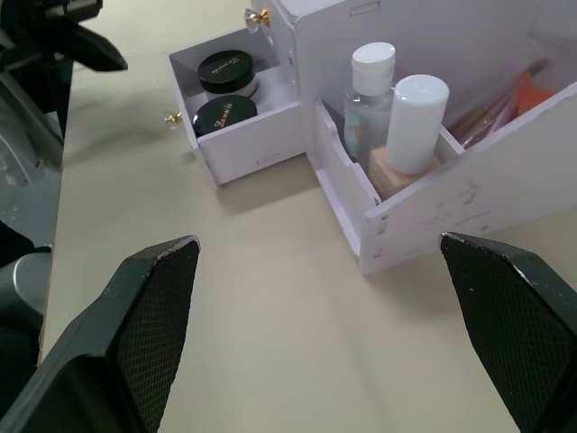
In terms of distance to the camera, between the spot at (206, 79) and the spot at (313, 31) the larger belongs to the spot at (206, 79).
Seen from the camera, the spot at (508, 330) lies at a depth of 2.9 inches.
From the lens, the spot at (465, 170) is about 6.9 inches away.
The camera sees the spot at (536, 16) at a depth of 9.9 inches.
The vector from the spot at (536, 16) to the spot at (275, 359) has a length of 11.6 inches.
